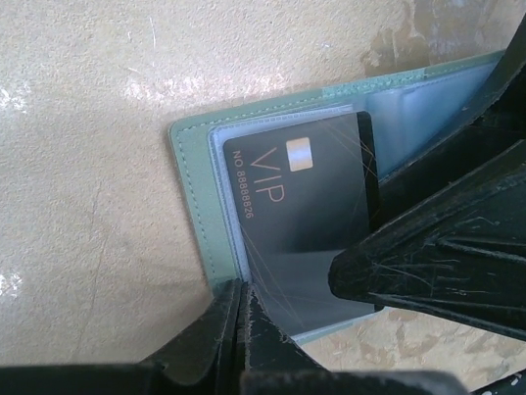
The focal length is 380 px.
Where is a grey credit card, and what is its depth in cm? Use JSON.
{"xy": [305, 178], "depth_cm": 14.3}
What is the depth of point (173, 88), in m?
0.129
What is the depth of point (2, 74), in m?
0.112
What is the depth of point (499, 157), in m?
0.104
